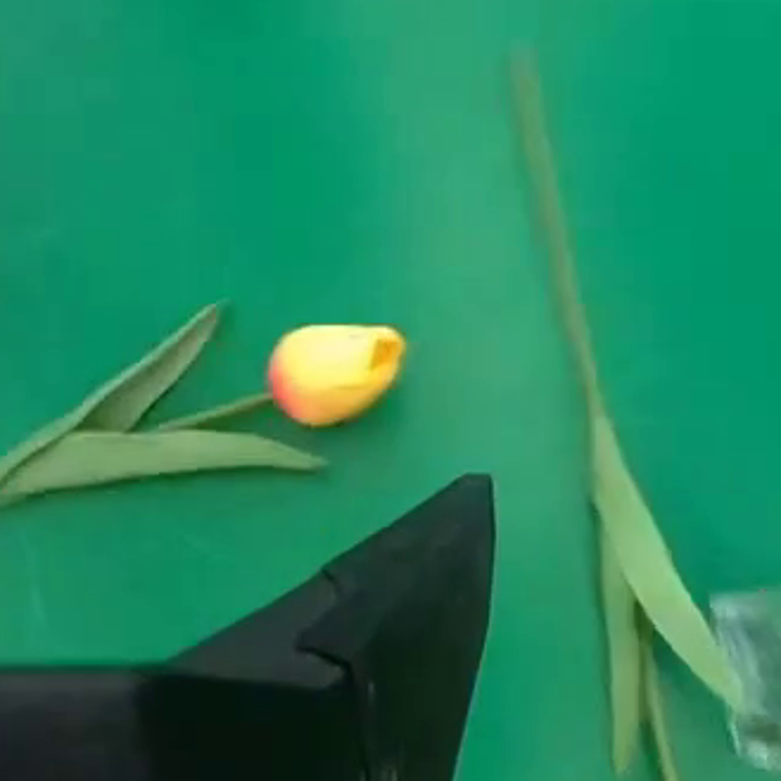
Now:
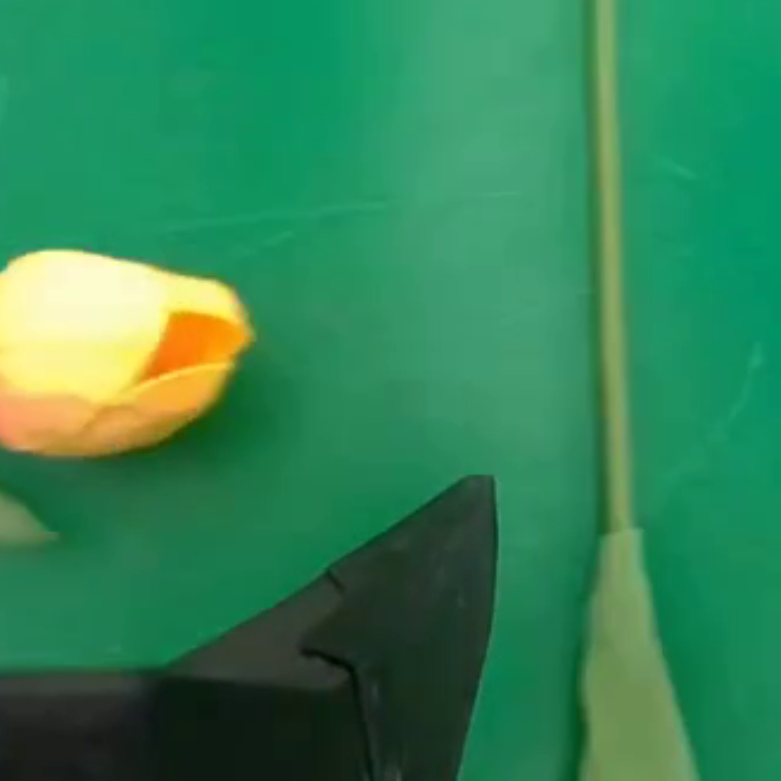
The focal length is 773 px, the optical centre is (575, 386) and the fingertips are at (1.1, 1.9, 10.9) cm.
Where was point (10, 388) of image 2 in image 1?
[304, 387]
